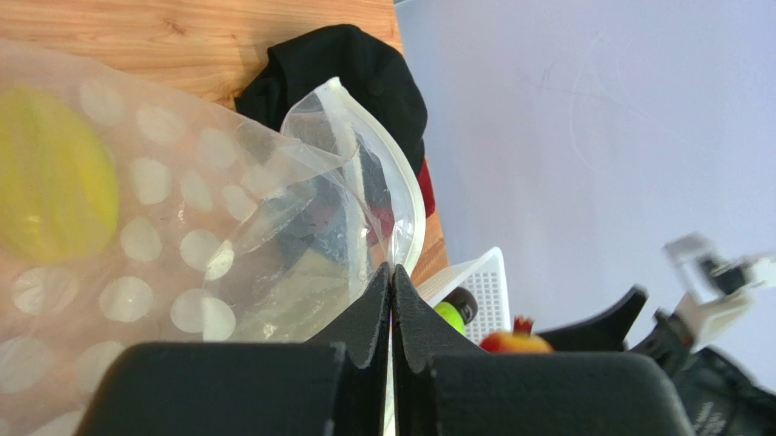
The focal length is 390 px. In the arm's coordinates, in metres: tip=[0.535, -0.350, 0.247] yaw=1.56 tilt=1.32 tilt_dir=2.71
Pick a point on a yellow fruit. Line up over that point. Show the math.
Yellow fruit: pixel (57, 174)
Spot straight below the gripper: (122, 283)
Error right in the image ≈ -0.046 m
Error up in the image ≈ 0.063 m
Image right, in the arm's axes = (cos(yaw), sin(yaw)) = (cos(1.56), sin(1.56)) = (0.011, 1.000)
Image up, in the arm's axes = (-sin(yaw), cos(yaw)) = (-1.000, 0.011)
Move = error right × image right + error up × image up = -0.046 × (0.011, 1.000) + 0.063 × (-1.000, 0.011) = (-0.064, -0.045) m
New position = tip + move = (0.535, -0.350) + (-0.064, -0.045) = (0.471, -0.395) m
Distance to move = √((-0.064)² + (-0.045)²) = 0.078 m
Lined up already (within 0.02 m)? 0.078 ≥ 0.02, so no
